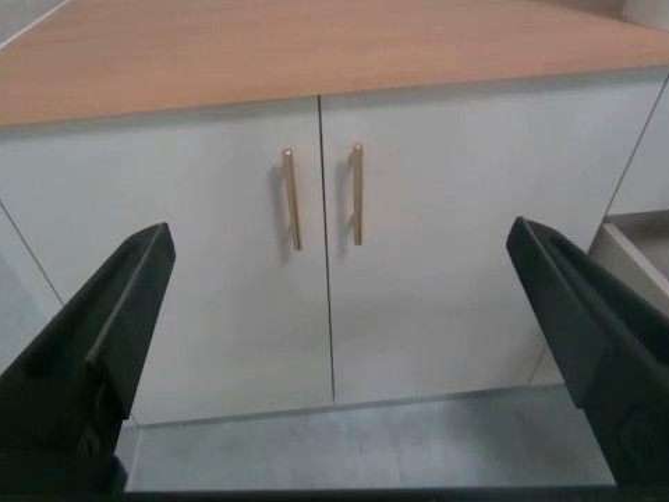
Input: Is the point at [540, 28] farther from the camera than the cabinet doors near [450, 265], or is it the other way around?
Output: The cabinet doors near [450, 265]
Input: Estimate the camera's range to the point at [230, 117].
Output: About 19.3 inches
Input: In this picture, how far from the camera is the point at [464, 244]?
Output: About 26.4 inches
